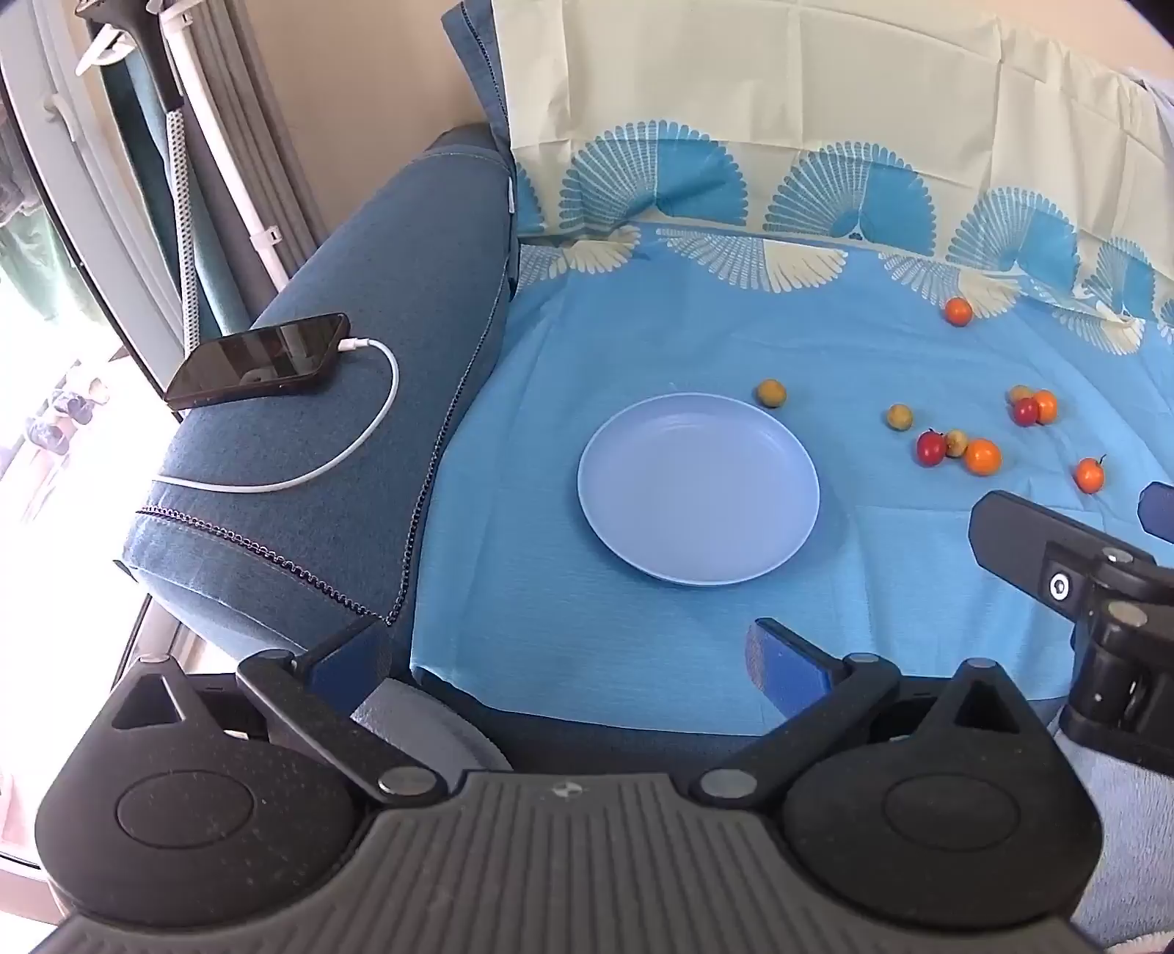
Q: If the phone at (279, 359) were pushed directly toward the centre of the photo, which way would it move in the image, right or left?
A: right
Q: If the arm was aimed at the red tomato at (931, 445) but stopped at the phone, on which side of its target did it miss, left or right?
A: left
